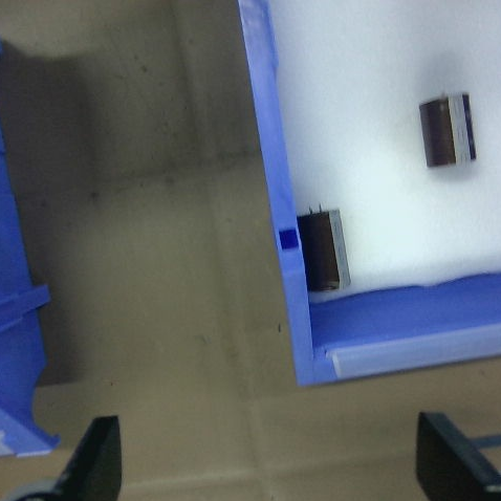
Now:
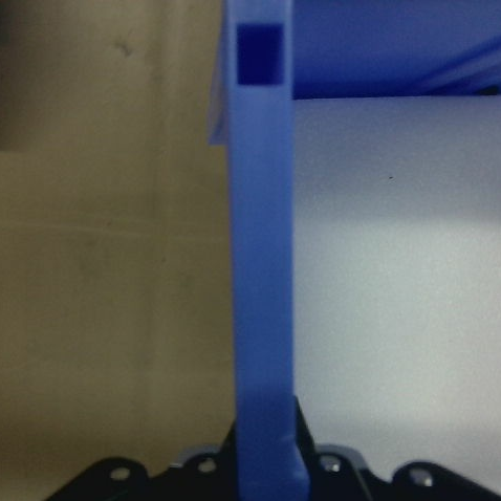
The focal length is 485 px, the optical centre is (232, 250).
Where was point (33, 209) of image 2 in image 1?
[155, 476]
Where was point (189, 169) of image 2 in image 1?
[276, 419]
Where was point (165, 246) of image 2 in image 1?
[270, 485]
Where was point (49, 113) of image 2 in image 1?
[153, 400]
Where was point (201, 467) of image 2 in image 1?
on the gripper
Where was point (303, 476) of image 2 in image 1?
on the gripper
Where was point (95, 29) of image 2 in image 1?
[176, 329]
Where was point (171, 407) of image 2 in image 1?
out of view
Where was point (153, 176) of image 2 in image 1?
[248, 431]
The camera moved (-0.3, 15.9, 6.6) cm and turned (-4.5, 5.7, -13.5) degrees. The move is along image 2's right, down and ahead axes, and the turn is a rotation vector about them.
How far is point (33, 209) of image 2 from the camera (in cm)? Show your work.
Match in image 1: (155, 476)
Lens distortion: small
Without the rotation = (155, 476) rotated by (4.5, -5.7, 13.5) degrees = (62, 407)
Shift in y = 407 - 209 = 198 px
Pixels from centre = 407 - 250 = 157 px
Depth = (focal length * move down - pixels from centre * move ahead) / shift = (485 * 15.9 - 157 * 6.6) / 198 = (7711.5 - 1036.2) / 198 = 6675.3 / 198 = 33.7 cm
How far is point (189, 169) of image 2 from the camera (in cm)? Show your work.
Match in image 1: (276, 419)
Lens distortion: small
Without the rotation = (276, 419) rotated by (4.5, -5.7, 13.5) degrees = (192, 377)
Shift in y = 377 - 169 = 208 px
Pixels from centre = 377 - 250 = 127 px
Depth = (focal length * move down - pixels from centre * move ahead) / shift = (485 * 15.9 - 127 * 6.6) / 208 = (7711.5 - 838.2) / 208 = 6873.3 / 208 = 33.0 cm
